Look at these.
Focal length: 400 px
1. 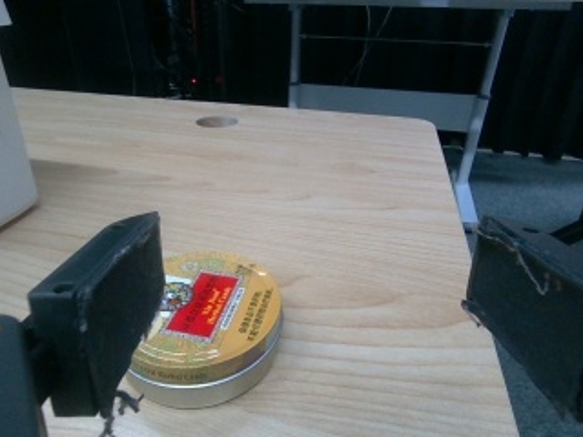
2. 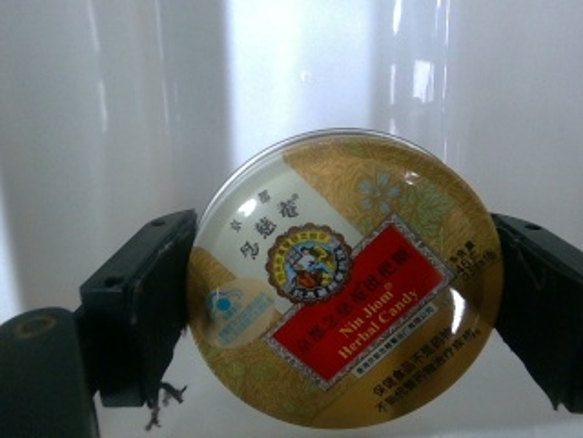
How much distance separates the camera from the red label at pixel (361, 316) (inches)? Roughly 3.3 inches.
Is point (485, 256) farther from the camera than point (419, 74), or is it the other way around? My answer is point (419, 74).
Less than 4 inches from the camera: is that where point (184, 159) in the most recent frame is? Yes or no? no
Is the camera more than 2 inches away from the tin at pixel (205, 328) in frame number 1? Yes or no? yes
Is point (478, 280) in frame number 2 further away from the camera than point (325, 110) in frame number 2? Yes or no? no
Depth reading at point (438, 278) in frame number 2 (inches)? The depth is 3.2 inches.
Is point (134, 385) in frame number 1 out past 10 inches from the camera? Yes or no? no
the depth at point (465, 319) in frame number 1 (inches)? Approximately 7.6 inches.
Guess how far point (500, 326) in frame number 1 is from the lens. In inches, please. Somewhere near 3.4 inches.
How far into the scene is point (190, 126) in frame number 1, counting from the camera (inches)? That's 17.7 inches.
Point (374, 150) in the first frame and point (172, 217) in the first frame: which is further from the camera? My answer is point (374, 150) in the first frame.
